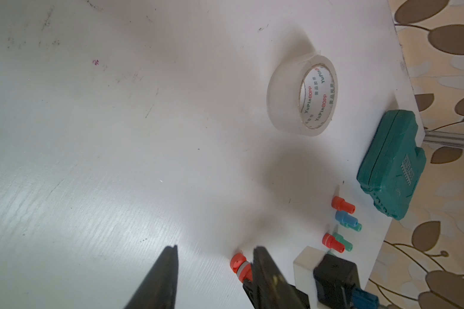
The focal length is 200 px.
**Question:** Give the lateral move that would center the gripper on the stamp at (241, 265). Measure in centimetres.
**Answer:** Right 3.7 centimetres

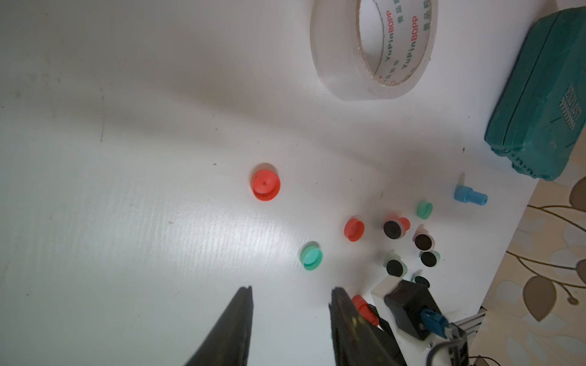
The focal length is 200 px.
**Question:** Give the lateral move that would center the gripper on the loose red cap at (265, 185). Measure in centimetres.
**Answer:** Left 2.4 centimetres

